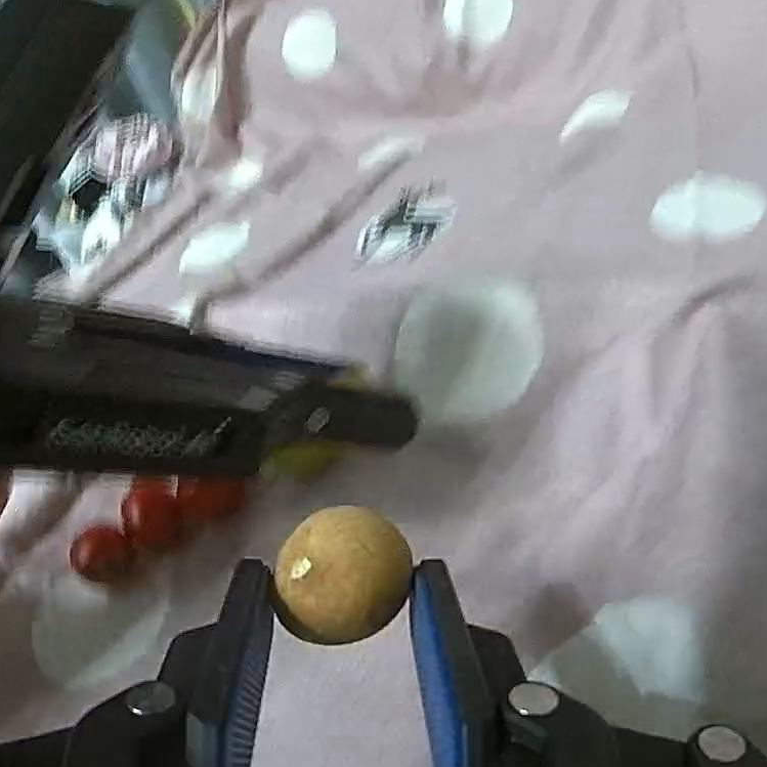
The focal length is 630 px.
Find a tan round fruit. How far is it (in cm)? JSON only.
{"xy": [340, 589], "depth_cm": 10.7}
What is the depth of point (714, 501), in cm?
14.4
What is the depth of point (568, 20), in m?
0.443
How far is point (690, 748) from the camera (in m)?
0.065
